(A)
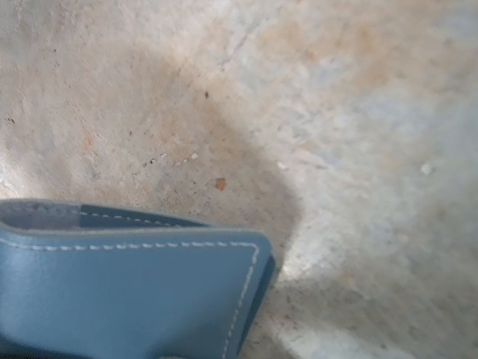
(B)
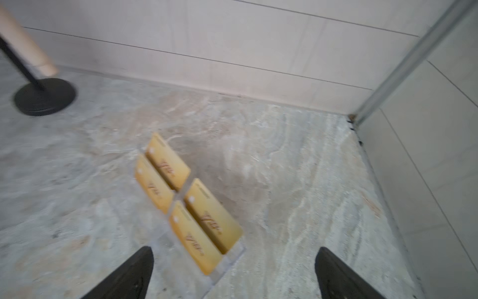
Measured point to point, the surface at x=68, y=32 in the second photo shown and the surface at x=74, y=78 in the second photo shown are 10 cm apart.
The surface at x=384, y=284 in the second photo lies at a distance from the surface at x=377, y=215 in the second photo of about 12 cm.
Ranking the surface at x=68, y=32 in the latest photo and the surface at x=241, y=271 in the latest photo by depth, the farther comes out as the surface at x=68, y=32 in the latest photo.
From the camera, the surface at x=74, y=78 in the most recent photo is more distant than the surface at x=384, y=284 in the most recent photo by 19 cm.
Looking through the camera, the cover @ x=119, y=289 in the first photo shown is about 8 cm away.
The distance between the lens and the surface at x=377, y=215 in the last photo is 35 cm.
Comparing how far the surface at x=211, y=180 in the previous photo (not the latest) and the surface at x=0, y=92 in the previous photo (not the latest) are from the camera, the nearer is the surface at x=211, y=180 in the previous photo (not the latest).
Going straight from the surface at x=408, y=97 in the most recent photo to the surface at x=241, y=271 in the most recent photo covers 53 cm.
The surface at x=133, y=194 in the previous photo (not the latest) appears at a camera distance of 12 cm.
